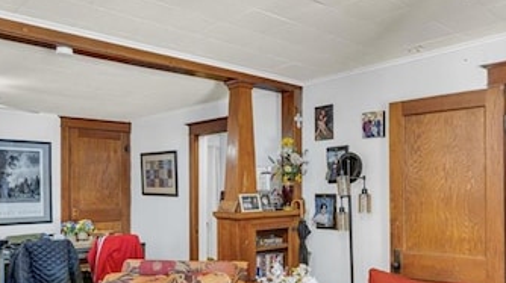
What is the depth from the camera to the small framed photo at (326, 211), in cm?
425.0
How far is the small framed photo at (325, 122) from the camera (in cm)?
427.0
